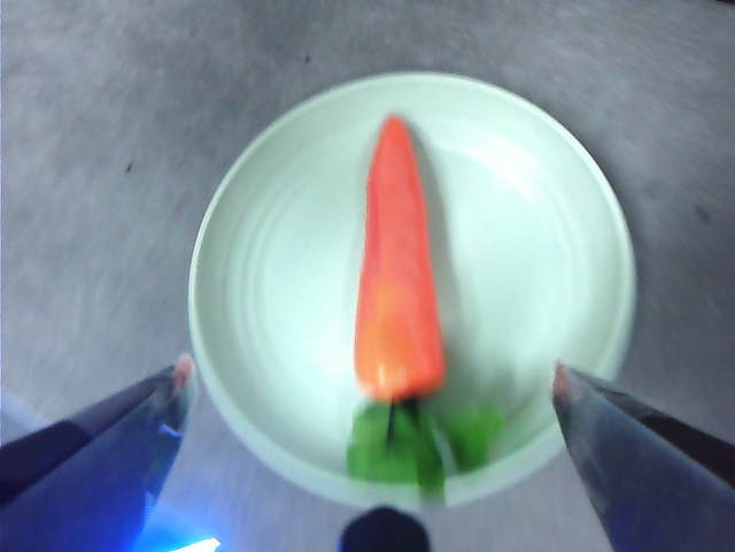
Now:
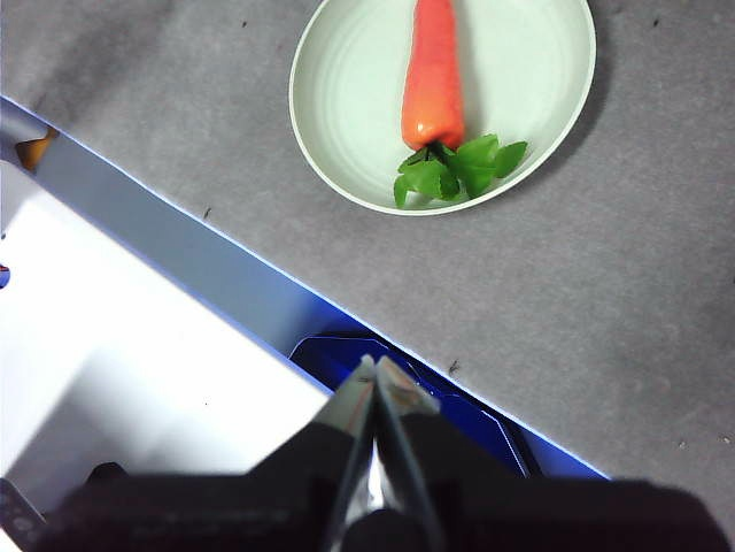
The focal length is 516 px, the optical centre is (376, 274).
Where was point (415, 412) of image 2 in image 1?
on the gripper
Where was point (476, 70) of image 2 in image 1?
[454, 264]
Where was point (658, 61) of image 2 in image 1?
[709, 272]
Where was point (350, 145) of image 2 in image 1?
[281, 364]
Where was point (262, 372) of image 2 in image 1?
out of view
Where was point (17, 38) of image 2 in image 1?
out of view
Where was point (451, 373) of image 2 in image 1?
out of view
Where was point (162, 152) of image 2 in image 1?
[12, 350]
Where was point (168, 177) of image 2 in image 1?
[19, 390]
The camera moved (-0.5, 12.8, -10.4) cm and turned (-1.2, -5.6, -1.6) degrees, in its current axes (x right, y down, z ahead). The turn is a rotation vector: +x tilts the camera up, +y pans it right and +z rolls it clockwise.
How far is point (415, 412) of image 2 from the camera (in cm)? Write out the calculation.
Same point in image 1: it moves with the camera, so can't triangulate
Estimated depth ≈ 10.2 cm
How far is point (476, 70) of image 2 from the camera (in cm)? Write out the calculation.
Same point in image 1: (454, 264)
Lens distortion: small
Corrected for the turn = (454, 264) rotated by (1.2, 5.6, 1.6) degrees = (507, 256)
Disparity in y = 256 - 70 = 186 px
Pixels from centre = 256 - 274 = -18 px
Depth = (focal length × move down - pixels from centre × move ahead) / disparity = (516 × 12.8 - (-18) × (-10.4)) / 186 = (6604.8 - 187.2) / 186 = 6417.6 / 186 = 34.5 cm
